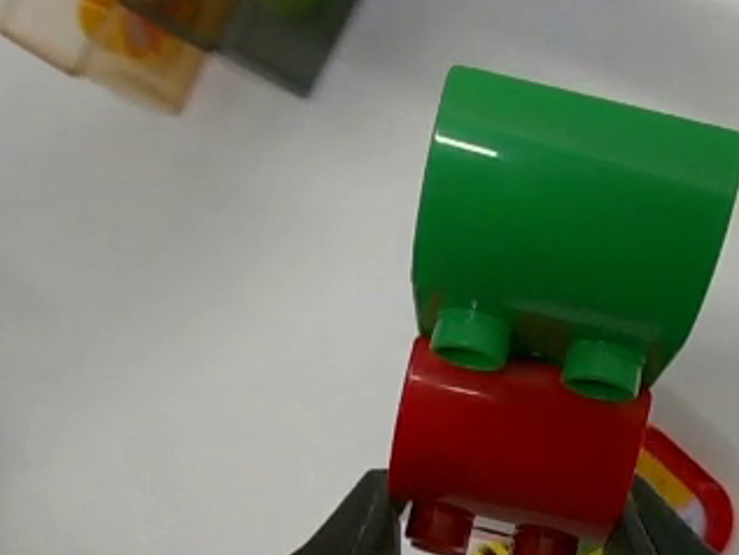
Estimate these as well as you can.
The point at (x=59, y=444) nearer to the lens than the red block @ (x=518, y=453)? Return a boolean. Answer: False
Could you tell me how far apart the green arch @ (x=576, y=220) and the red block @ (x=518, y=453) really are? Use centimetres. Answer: 3.4
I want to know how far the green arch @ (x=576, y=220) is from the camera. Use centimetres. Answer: 9.7
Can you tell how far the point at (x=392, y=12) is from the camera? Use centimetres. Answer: 44.9
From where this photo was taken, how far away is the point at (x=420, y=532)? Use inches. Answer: 5.0
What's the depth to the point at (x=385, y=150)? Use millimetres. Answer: 433
